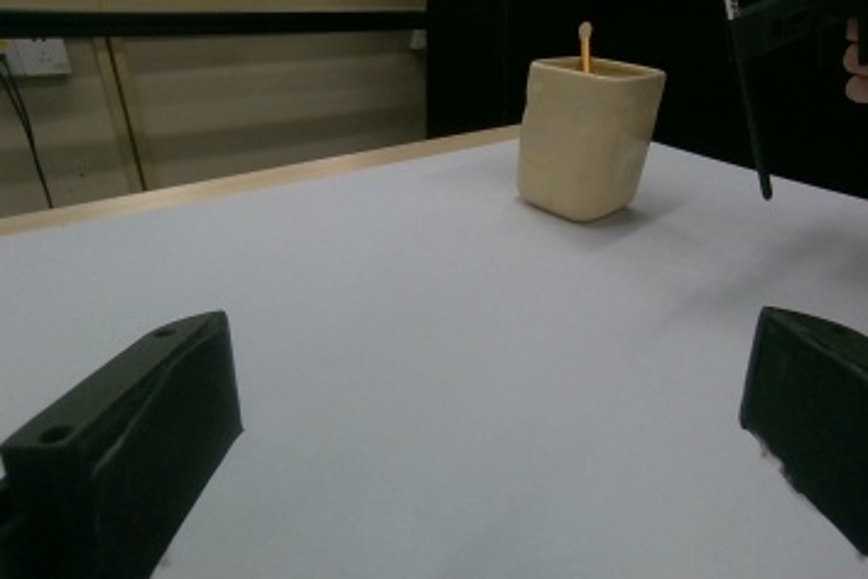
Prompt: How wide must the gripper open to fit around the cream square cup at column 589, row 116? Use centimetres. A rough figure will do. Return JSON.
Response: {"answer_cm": 10}

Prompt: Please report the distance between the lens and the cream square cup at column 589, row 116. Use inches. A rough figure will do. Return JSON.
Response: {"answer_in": 15}

